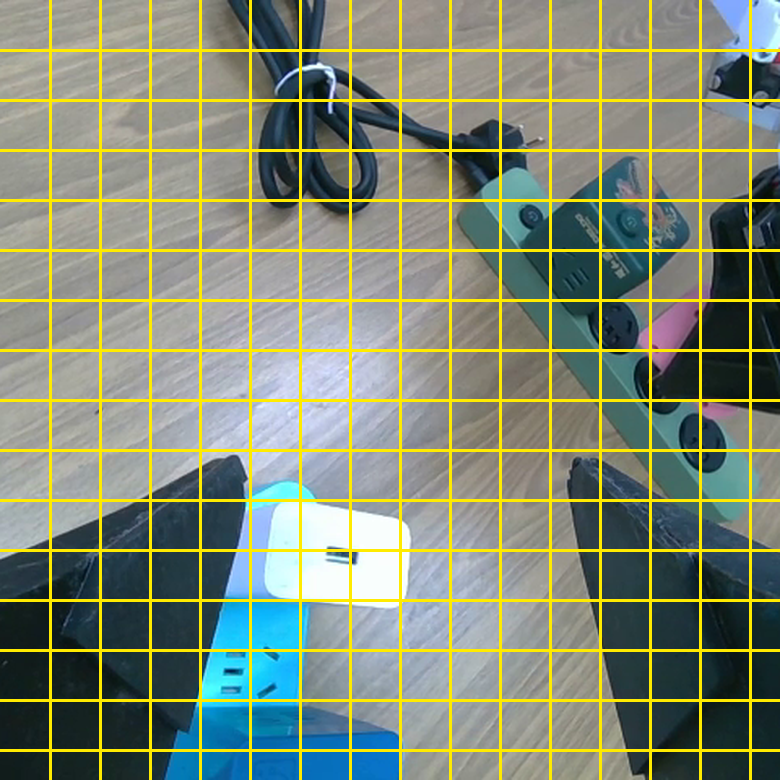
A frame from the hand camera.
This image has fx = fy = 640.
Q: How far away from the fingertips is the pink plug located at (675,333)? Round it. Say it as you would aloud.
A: Twenty-four centimetres.
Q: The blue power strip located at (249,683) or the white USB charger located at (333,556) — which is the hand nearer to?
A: The white USB charger.
